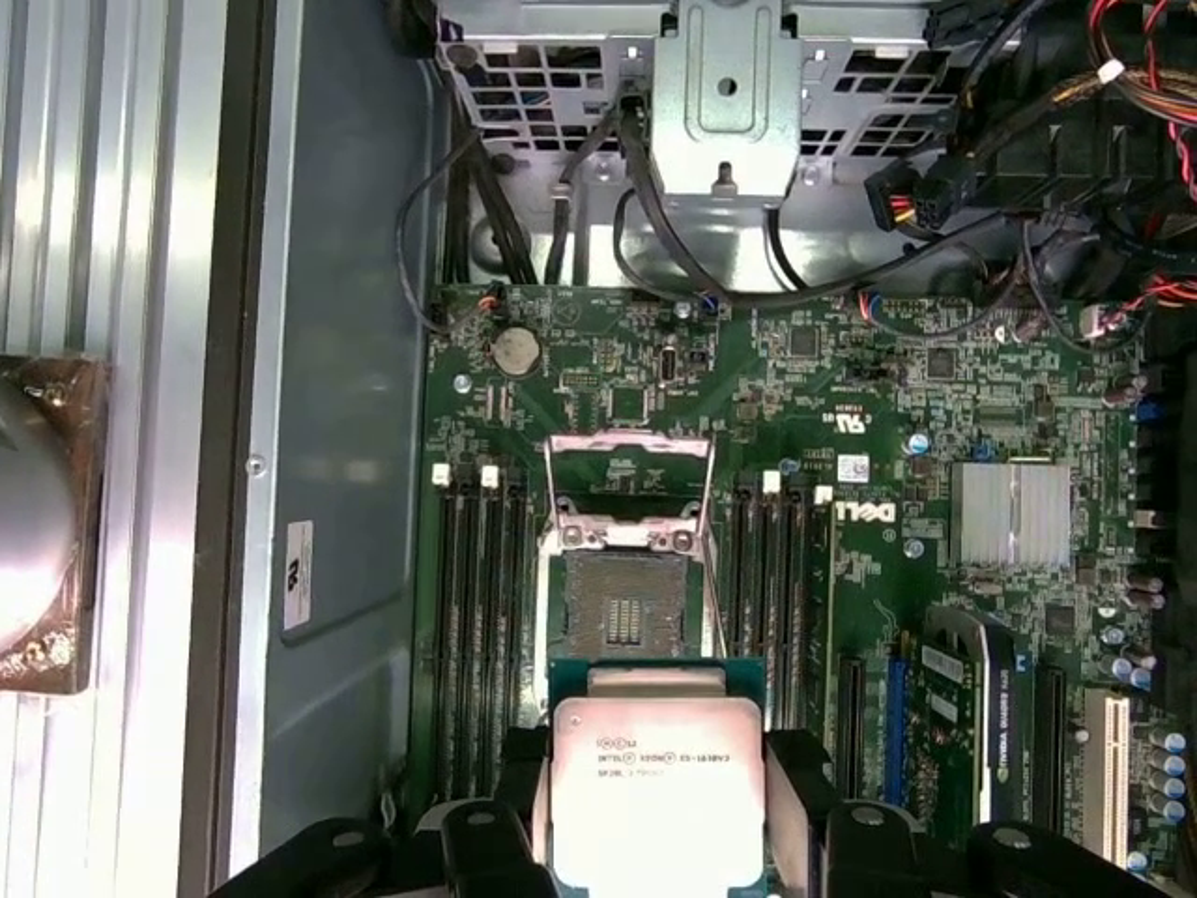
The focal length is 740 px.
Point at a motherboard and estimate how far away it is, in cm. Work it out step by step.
Pixel: (829, 496)
Edge pixels: (418, 556), (1158, 591)
Apparent size = √((1158 - 418)² + (591 - 556)²) = 741 px
Actual size ≈ 30.9 cm
Distance = focal length · actual size / apparent size = 740 · 30.9 / 741 = 30.9 cm
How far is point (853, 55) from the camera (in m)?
0.25
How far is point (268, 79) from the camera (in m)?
0.18
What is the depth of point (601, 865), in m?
0.14
